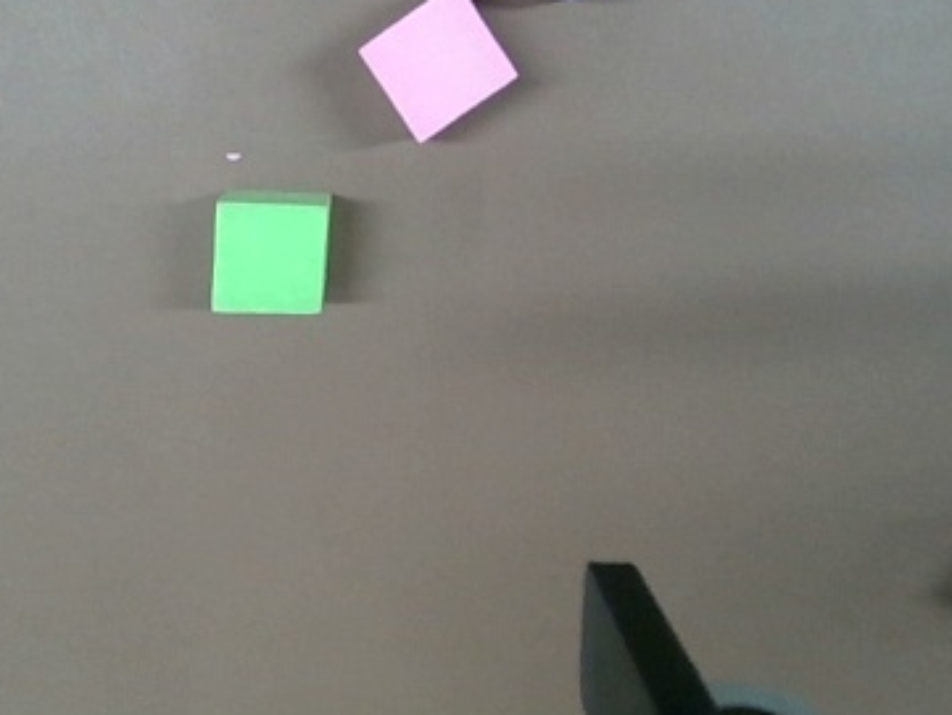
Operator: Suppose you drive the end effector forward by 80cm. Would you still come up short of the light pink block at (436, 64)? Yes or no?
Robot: no
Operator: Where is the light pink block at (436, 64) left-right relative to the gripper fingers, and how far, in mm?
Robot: right by 55
